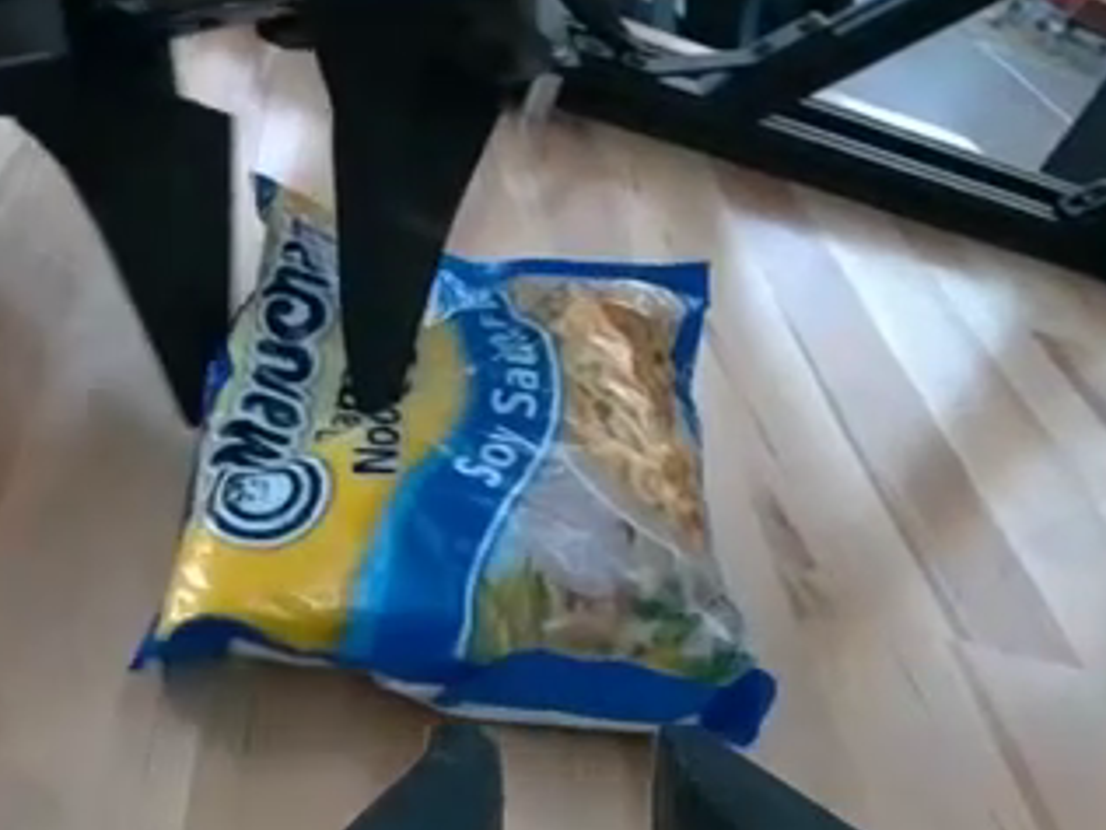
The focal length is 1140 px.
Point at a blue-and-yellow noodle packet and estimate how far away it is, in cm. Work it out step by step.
Pixel: (453, 548)
Edge pixels: (206, 422), (705, 516)
Size in pixels = sqrt((705 - 206)^2 + (516 - 422)^2) = 508 px
Actual size ≈ 9.7 cm
Distance = focal length * actual size / size in pixels = 1140 * 9.7 / 508 = 21.8 cm
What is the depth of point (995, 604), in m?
0.305
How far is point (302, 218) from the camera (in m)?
0.253
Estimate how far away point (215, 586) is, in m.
0.192
